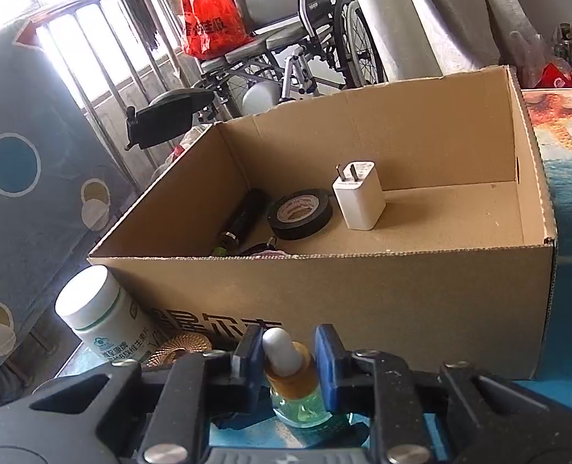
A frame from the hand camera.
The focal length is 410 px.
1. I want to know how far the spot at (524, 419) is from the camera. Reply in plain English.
Around 5.9 centimetres.
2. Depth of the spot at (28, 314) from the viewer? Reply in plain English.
Approximately 120.2 centimetres.
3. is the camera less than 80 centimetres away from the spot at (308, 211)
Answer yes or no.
Yes
